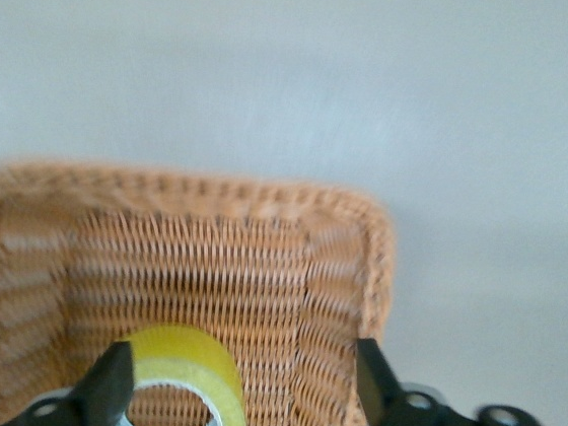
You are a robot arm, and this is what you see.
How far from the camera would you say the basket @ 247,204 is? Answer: 236 millimeters
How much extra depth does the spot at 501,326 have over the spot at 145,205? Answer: 75 millimeters
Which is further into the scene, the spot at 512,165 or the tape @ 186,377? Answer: the spot at 512,165
